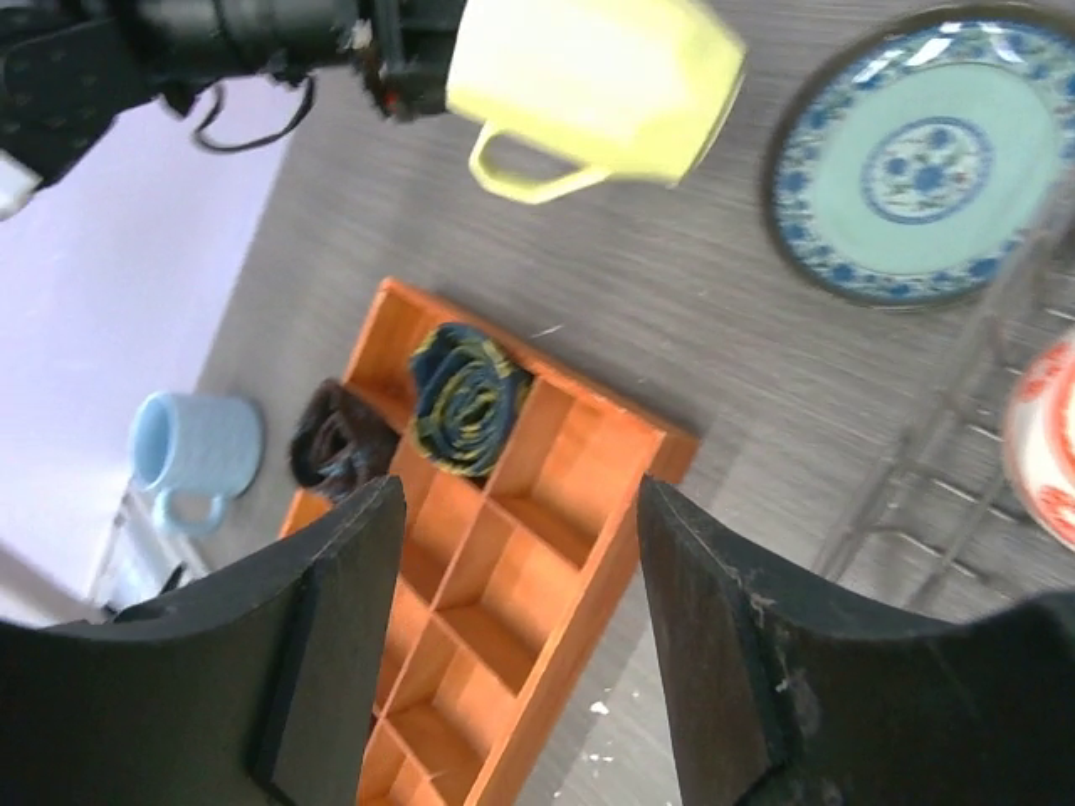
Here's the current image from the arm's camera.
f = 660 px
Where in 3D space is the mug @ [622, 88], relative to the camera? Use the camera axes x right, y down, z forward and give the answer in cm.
3.7, -12.7, 25.9
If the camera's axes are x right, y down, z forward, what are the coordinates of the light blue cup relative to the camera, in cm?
-30.1, 3.0, 59.4
